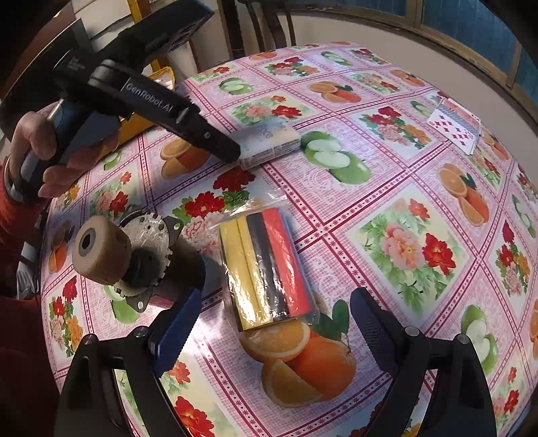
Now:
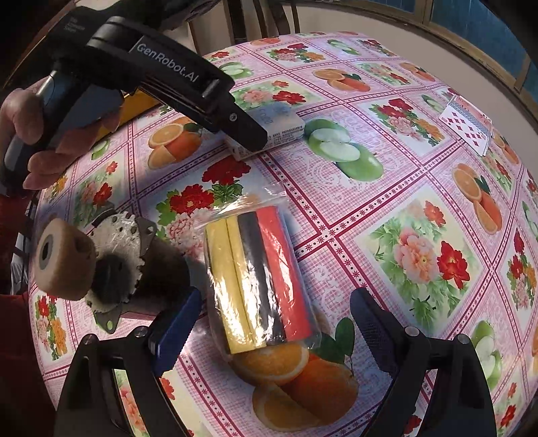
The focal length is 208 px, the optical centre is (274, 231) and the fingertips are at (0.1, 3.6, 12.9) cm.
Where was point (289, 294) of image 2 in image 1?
[291, 278]
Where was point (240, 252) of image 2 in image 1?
[250, 246]
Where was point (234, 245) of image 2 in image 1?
[244, 240]
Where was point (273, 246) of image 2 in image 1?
[277, 240]
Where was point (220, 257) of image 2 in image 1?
[232, 250]
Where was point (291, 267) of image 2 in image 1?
[292, 257]
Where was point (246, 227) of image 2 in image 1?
[254, 225]
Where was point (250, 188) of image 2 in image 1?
[255, 193]
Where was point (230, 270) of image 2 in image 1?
[242, 260]
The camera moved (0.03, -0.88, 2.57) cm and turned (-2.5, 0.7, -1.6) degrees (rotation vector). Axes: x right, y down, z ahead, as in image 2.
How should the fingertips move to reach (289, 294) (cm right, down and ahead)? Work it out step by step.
In image 1: (291, 278)
Lens distortion: small
With the camera's turn undone = (291, 278) rotated by (2.5, -0.7, 1.6) degrees = (287, 269)
Parallax in y = 269 - 294 = -25 px
Pixels from centre = 269 - 231 = 38 px
Depth = (focal length × move down - pixels from centre × move ahead) / parallax = (208 × (-0.88) - 38 × 2.57) / (-25) = (-183.04 - 97.66) / (-25) = -280.7 / (-25) = 11.2 cm
Right of the camera = (x - centre x) × depth / focal length = (289 - 274) × 11.2 / 208 = 0.8 cm
Down from the camera = (y - centre y) × depth / focal length = (294 - 231) × 11.2 / 208 = 3.4 cm
Offset = (right, down, depth) - fingertips = (0.8, 3.4, 11.2) - (0.1, 3.6, 12.9) = (0.7, -0.2, -1.7) cm
Between the fingers? yes
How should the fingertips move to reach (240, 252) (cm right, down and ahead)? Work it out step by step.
In image 1: (250, 246)
Lens distortion: small
With the camera's turn undone = (250, 246) rotated by (2.5, -0.7, 1.6) degrees = (247, 236)
Parallax in y = 236 - 252 = -16 px
Pixels from centre = 236 - 231 = 5 px
Depth = (focal length × move down - pixels from centre × move ahead) / parallax = (208 × (-0.88) - 5 × 2.57) / (-16) = (-183.04 - 12.85) / (-16) = -195.89 / (-16) = 12.2 cm
Right of the camera = (x - centre x) × depth / focal length = (240 - 274) × 12.2 / 208 = -2.0 cm
Down from the camera = (y - centre y) × depth / focal length = (252 - 231) × 12.2 / 208 = 1.2 cm
Offset = (right, down, depth) - fingertips = (-2.0, 1.2, 12.2) - (0.1, 3.6, 12.9) = (-2.1, -2.4, -0.7) cm
Between the fingers? no
